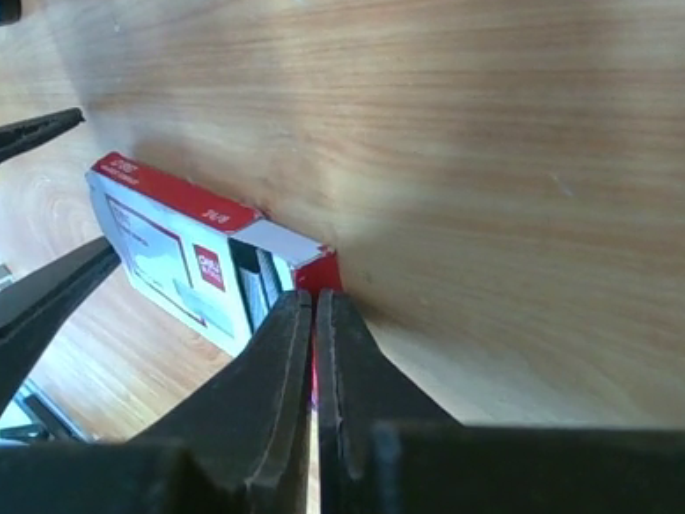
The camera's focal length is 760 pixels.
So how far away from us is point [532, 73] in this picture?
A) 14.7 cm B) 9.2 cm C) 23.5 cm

B) 9.2 cm

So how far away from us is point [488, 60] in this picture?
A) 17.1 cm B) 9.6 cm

B) 9.6 cm

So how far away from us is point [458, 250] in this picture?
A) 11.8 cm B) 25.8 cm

A) 11.8 cm

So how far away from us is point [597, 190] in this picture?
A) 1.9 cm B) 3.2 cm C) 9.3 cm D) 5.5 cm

C) 9.3 cm

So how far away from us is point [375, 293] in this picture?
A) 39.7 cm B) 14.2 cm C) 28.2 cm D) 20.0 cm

B) 14.2 cm

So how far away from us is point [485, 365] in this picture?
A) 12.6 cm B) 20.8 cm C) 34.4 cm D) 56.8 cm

A) 12.6 cm

